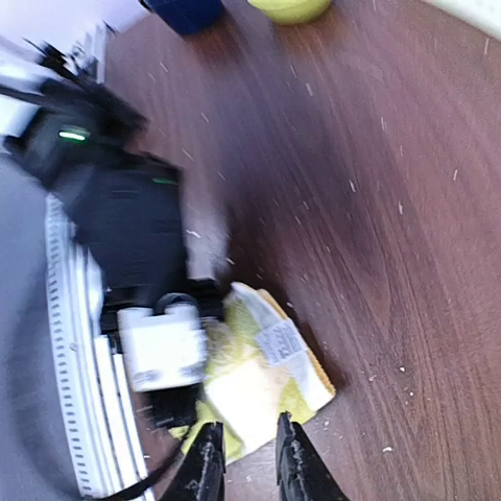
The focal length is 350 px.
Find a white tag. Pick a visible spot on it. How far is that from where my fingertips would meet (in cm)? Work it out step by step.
Where the fingertips would meet: pixel (250, 437), depth: about 9.2 cm
White tag: pixel (280, 343), depth: about 28.2 cm
Ahead = object depth - fingertip depth = 28.2 - 9.2 = 19.0 cm
Right of the fingertips: about 2.7 cm
Down from the fingertips: about 2.4 cm
Straight-line distance = sqrt(ahead^2 + right^2 + down^2) = sqrt(19.0^2 + 2.7^2 + 2.4^2) = 19.3 cm
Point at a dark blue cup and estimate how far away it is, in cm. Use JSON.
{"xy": [188, 16], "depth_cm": 40.7}
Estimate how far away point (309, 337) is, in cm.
28.7
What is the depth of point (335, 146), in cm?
31.7
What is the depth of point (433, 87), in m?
0.286
